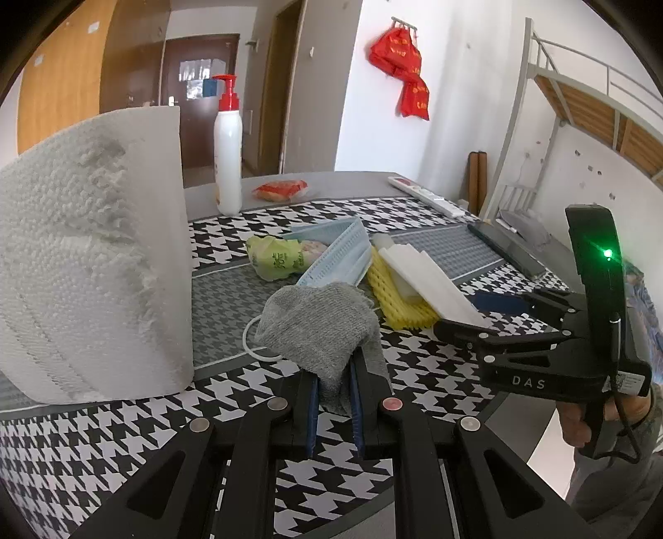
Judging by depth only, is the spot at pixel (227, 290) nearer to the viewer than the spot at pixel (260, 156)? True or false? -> True
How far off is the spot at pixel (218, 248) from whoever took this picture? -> About 26.5 centimetres.
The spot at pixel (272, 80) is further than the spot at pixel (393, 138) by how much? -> My estimate is 50.6 centimetres.
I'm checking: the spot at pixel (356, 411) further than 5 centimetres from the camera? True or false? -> True
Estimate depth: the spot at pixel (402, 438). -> 6.3 centimetres from the camera.
